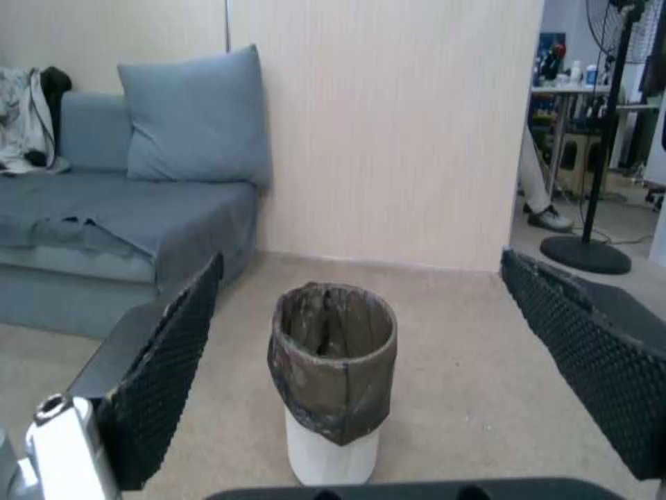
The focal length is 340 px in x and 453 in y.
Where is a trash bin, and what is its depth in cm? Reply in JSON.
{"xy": [334, 379], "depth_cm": 56.6}
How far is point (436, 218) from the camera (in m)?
1.610
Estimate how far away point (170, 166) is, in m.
1.492
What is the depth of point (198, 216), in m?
1.126
